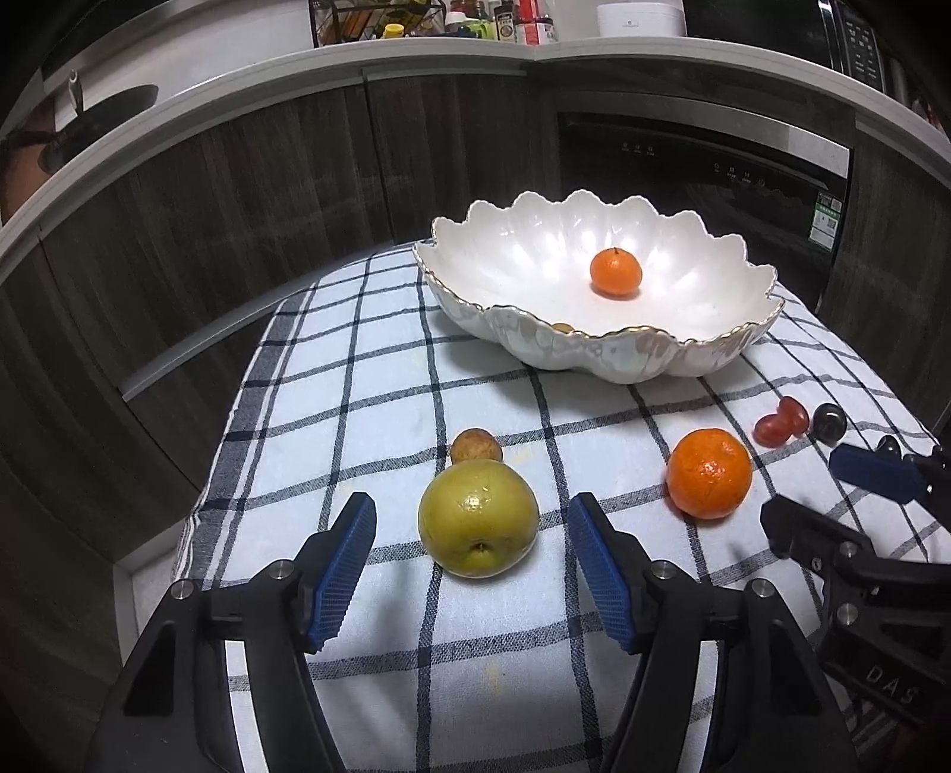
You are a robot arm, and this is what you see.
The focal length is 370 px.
Operator: Ignore everything else; how wide is the yellow-green fruit near [476, 508]?
[A] 26 mm
[B] 142 mm
[C] 80 mm
[D] 45 mm
Robot: [D]
Operator: How far into the scene is the white scalloped bowl near [506, 275], counting from the camera?
[A] 326 mm
[B] 178 mm
[C] 97 mm
[D] 598 mm
Robot: [A]
Operator: which one is more distant the yellow-green fruit near [476, 508] or the small brown longan near [474, 444]
[A] the yellow-green fruit
[B] the small brown longan
Robot: [B]
